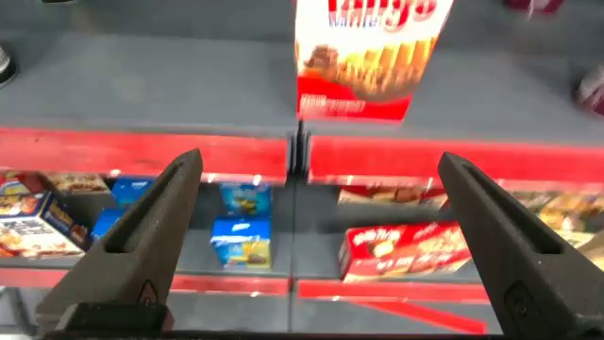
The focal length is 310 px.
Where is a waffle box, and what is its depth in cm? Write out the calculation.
Position in the image: (365, 39)
Endpoints: (295, 60), (427, 60)
Apparent span = 427 − 295 = 132 px
Real span ≈ 9.6 cm
Depth = focal length × real span / apparent span = 310 × 9.6 / 132 = 22.5 cm
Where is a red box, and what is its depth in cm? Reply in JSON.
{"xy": [422, 248], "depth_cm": 51.3}
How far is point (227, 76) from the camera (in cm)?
32.6
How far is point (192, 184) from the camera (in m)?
0.113
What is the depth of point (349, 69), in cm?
23.0
